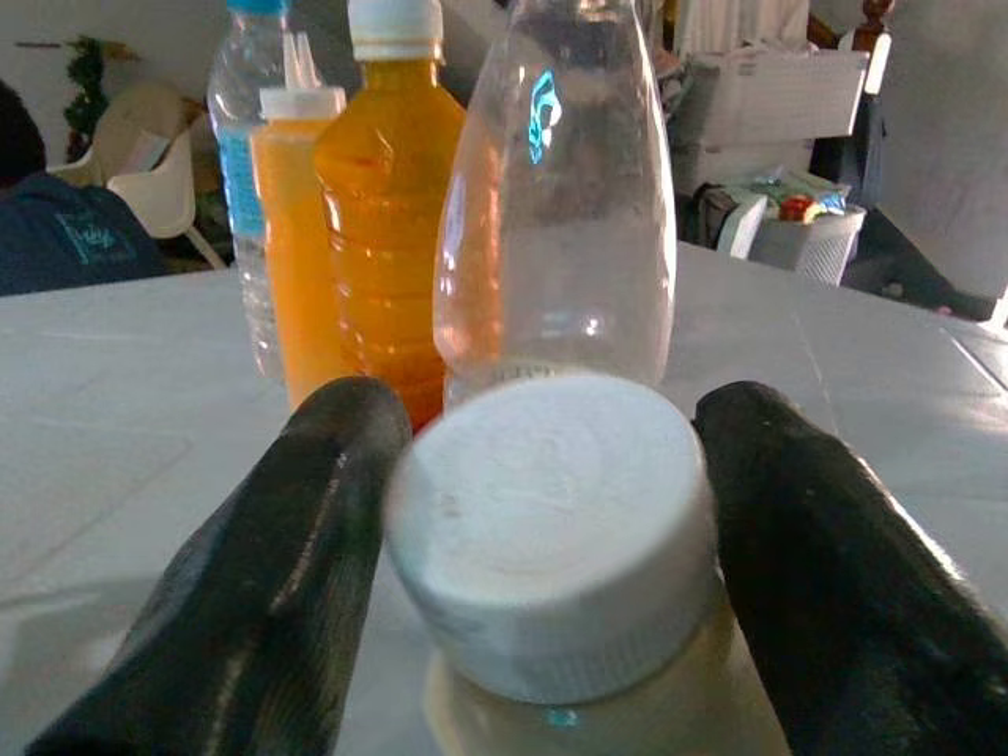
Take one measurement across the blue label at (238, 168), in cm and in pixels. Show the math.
True size ≈ 5.4 cm
Opposite edges: (232, 131), (249, 235)
Apparent size = √((249 − 232)² + (235 − 131)²) = 105 px
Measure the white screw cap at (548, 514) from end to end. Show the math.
True size ≈ 4.1 cm
Opposite edges: (529, 381), (576, 702)
Apparent size = √((576 − 529)² + (702 − 381)²) = 324 px
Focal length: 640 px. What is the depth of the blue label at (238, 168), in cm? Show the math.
Distance = focal length × true size ÷ apparent size = 640 × 5.4 ÷ 105 = 32.9 cm
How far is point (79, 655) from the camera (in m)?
0.215
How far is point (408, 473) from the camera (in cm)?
8.4
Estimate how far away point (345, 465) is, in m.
0.073
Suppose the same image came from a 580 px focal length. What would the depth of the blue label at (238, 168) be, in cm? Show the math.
Distance = focal length × true size ÷ apparent size = 580 × 5.4 ÷ 105 = 29.8 cm
